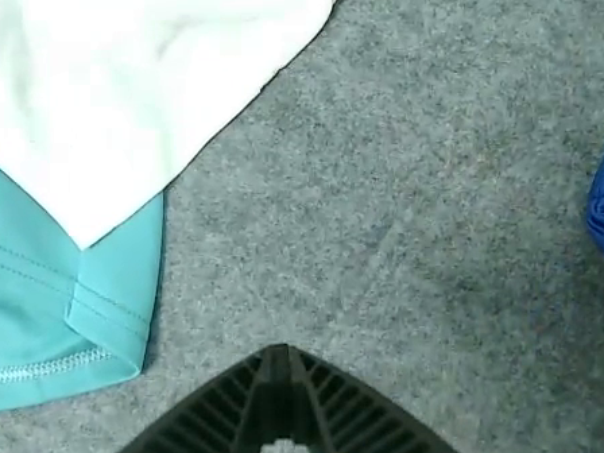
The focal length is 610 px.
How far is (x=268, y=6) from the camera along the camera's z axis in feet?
0.875

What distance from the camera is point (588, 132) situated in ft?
0.878

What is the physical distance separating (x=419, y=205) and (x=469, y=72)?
0.063 meters

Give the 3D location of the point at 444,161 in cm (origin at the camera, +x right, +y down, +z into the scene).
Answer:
(6.2, -2.9, 26.7)

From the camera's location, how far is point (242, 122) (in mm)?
271

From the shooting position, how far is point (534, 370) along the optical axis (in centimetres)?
25.8

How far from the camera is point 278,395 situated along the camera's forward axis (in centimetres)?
11.6

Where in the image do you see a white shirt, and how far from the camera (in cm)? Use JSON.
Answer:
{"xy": [99, 55], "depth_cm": 25.5}

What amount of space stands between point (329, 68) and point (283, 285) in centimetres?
9.8

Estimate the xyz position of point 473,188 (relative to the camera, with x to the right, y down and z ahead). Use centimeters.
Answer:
(7.5, -1.7, 26.6)

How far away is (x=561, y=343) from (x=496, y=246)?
0.051 metres

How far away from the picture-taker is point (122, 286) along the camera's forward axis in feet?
0.843

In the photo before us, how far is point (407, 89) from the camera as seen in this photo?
0.270 meters

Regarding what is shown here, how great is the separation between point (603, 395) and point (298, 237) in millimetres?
149

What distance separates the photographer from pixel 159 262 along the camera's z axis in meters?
0.264
